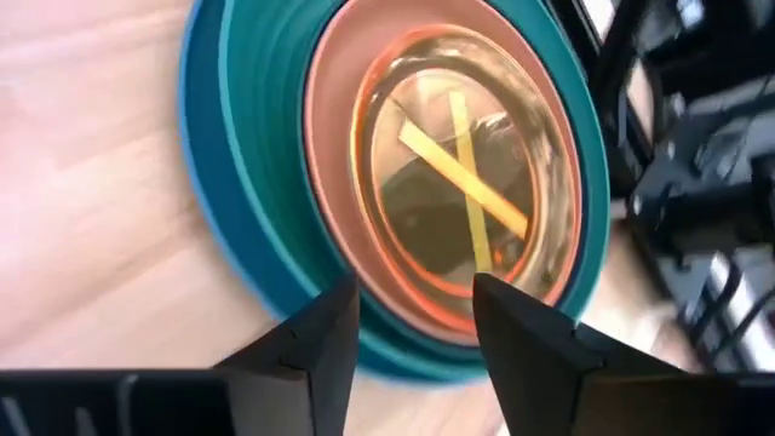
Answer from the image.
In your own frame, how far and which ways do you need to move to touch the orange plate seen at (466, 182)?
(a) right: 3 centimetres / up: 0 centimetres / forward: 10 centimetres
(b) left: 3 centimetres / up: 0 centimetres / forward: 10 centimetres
(a)
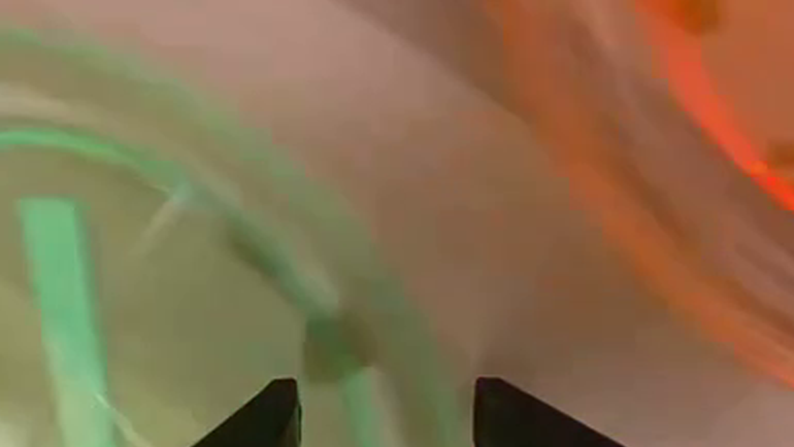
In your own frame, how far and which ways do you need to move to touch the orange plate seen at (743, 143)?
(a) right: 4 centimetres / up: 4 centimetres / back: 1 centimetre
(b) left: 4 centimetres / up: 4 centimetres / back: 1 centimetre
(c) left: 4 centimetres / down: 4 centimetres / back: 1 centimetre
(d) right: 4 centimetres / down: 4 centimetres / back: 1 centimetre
(a)
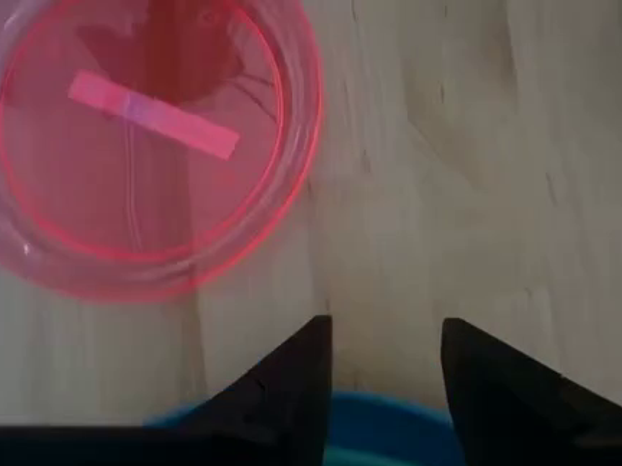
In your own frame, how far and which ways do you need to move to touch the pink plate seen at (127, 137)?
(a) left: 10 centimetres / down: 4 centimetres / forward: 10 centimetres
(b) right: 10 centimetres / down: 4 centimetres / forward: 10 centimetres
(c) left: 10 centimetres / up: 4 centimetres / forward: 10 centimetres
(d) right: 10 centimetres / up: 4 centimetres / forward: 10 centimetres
(c)
